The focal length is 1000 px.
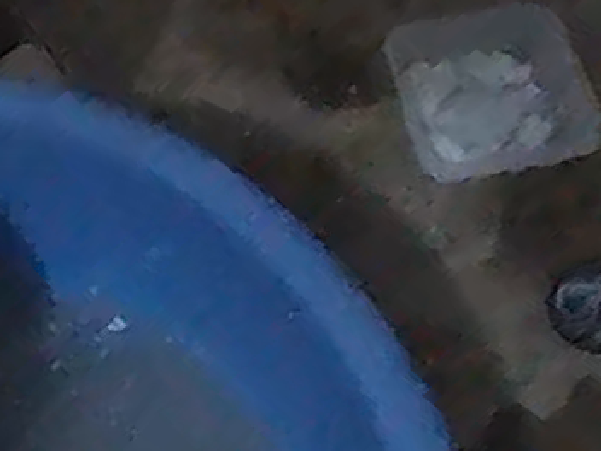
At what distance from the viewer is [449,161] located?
19.48 inches

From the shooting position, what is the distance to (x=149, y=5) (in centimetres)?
52.9

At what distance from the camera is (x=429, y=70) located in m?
0.508

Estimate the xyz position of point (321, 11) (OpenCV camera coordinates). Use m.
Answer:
(0.011, -0.115, 0.533)

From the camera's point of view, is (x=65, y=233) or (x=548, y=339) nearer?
(x=65, y=233)

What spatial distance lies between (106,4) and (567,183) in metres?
0.253

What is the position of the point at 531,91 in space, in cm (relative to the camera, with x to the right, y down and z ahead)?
(11.4, -6.7, 50.7)

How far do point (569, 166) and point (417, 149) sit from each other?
7.1 cm

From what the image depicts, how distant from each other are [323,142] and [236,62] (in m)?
0.066

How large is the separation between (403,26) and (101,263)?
0.230 meters

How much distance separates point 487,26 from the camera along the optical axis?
52.0 centimetres

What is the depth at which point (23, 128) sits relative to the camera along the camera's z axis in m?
0.339

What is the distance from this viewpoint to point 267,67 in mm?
524

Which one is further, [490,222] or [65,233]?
[490,222]

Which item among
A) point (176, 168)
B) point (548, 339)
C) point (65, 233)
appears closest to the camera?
point (176, 168)

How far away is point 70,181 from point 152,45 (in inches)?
7.93

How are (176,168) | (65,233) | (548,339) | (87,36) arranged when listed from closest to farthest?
(176,168) < (65,233) < (548,339) < (87,36)

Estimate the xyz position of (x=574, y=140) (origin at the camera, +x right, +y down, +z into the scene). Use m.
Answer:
(0.130, -0.041, 0.494)

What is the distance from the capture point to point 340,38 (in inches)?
20.72

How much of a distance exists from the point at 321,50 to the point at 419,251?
121 millimetres

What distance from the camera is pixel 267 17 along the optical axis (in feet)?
1.750

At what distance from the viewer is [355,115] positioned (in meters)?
0.511
